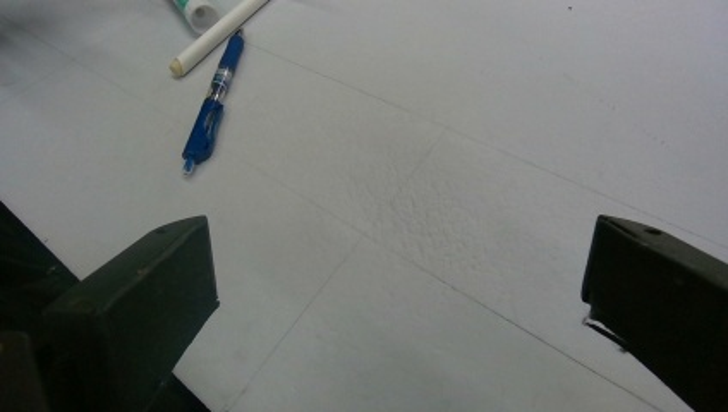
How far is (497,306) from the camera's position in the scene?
0.591ft

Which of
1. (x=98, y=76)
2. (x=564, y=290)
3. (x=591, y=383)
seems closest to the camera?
(x=591, y=383)

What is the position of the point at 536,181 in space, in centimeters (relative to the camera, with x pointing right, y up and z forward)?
(10.0, 1.4, 21.5)

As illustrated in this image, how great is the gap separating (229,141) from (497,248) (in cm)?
18.2

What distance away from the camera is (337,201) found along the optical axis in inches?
8.62

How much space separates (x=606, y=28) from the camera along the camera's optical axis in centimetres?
28.2

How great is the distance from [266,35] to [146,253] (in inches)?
11.27

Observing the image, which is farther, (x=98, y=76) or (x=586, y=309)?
(x=98, y=76)

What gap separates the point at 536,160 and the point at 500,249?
2.59 inches

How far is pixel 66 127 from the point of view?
27.1 centimetres

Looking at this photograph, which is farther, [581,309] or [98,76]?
[98,76]

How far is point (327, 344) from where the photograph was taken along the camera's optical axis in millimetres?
178

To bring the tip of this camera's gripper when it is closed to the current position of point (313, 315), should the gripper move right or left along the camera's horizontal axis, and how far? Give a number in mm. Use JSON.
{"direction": "left", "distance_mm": 34}

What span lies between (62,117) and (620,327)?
355 mm

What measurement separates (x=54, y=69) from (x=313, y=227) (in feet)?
0.914

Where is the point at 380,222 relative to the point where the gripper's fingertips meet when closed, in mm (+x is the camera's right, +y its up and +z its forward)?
(1, -3, 97)

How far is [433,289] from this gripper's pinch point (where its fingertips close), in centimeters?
8.7

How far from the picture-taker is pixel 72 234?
0.729 ft

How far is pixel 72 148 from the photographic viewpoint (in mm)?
259

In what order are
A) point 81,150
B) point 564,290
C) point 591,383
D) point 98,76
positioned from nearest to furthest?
point 591,383 → point 564,290 → point 81,150 → point 98,76

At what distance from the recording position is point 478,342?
0.565 feet

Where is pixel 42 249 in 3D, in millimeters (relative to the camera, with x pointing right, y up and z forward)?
(-193, -27, 223)

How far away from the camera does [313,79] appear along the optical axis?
27.7 cm

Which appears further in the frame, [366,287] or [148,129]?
[148,129]

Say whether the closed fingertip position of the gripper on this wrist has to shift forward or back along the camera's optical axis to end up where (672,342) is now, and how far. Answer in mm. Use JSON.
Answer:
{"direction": "back", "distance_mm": 43}

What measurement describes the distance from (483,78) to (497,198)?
10.1cm

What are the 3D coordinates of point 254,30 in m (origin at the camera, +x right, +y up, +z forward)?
(-0.092, 0.150, 0.317)
